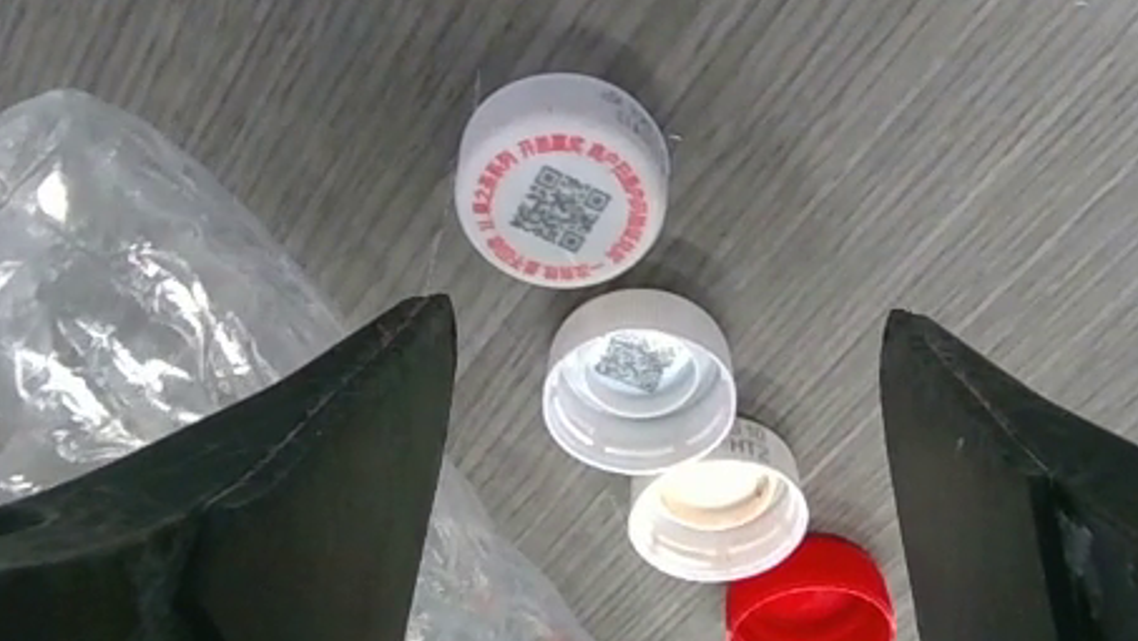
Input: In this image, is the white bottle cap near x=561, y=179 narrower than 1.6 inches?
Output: yep
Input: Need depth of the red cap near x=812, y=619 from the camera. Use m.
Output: 0.210 metres
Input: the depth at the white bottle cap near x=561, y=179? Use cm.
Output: 14.9 centimetres
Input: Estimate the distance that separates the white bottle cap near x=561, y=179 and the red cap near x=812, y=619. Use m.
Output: 0.111 metres
